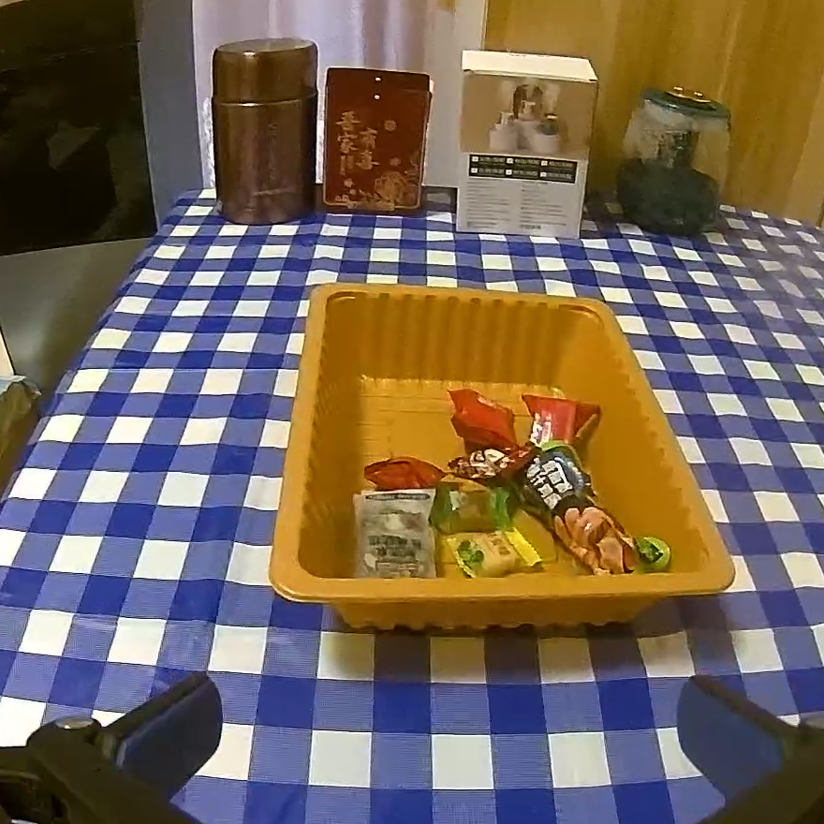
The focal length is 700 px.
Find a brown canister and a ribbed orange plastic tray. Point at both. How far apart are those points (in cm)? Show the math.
Brown canister: pixel (269, 77), depth ≈ 57.7 cm
Ribbed orange plastic tray: pixel (383, 351), depth ≈ 48.6 cm
Offset in the image plane ≈ 34.2 cm
Depth offset = 57.7 - 48.6 = 9.1 cm
Total distance = √(offset in the image plane² + depth offset²) = √(34.2² + 9.1²) = 35.4 cm
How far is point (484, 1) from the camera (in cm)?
63.1
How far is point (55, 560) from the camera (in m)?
0.36
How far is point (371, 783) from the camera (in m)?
0.29
